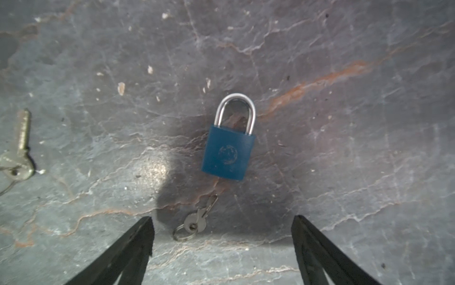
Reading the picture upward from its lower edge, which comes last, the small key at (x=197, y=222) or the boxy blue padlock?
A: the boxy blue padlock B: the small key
A
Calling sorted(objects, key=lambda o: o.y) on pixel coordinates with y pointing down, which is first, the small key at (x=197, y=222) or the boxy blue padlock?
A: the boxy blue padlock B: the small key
A
